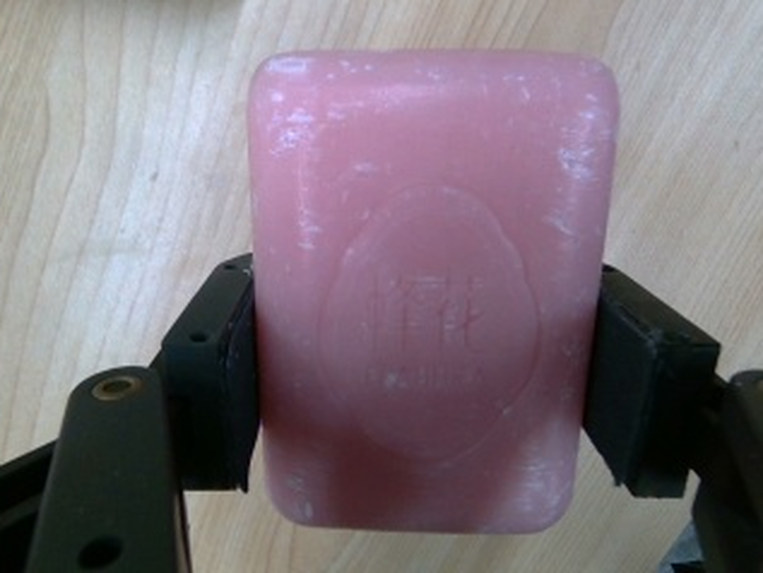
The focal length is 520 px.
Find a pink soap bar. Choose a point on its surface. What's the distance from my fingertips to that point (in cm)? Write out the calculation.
Where the fingertips would meet: pixel (405, 293), depth: about 11.2 cm
Pink soap bar: pixel (432, 155), depth: about 6.4 cm
Forward = object depth - fingertip depth = 6.4 - 11.2 = -4.8 cm
Right of the fingertips: about -0.1 cm
Down from the fingertips: about -1.8 cm
Straight-line distance = sqrt(forward^2 + right^2 + down^2) = sqrt((-4.8)^2 + (-0.1)^2 + (-1.8)^2) = 5.1 cm
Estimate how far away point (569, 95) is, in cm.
6.3
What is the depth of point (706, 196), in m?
0.162
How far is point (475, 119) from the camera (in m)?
0.063
